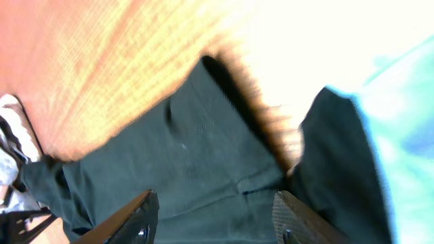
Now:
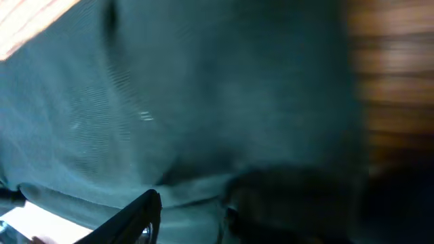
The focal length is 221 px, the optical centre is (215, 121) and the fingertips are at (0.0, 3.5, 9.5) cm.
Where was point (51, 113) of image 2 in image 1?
[135, 161]
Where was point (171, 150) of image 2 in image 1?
[195, 162]
